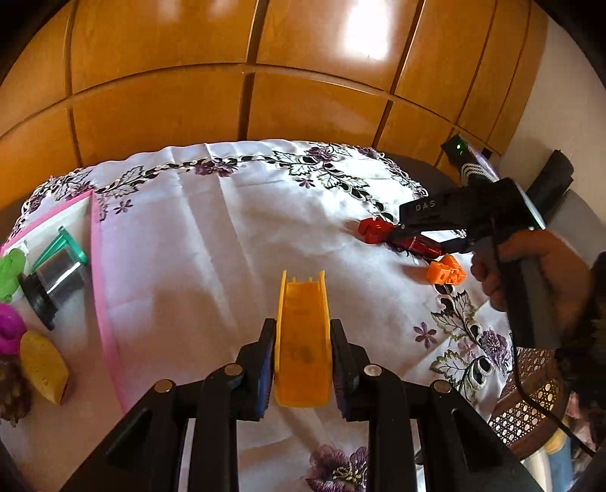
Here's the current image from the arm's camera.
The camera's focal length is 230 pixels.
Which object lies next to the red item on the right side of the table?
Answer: A small orange object lies next to the red item.
Is it the white cloth at [235, 242] or pixel [104, 290] that's closer to the camera? Use a full sentence.
Answer: Between the white cloth at [235, 242] and pixel [104, 290], the one more in the foreground is pixel [104, 290].
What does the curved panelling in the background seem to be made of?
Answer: The panelling seems to be made of polished wood.
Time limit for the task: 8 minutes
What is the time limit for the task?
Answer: 8 minutes.
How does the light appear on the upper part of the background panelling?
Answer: As a bright, glossy reflection.
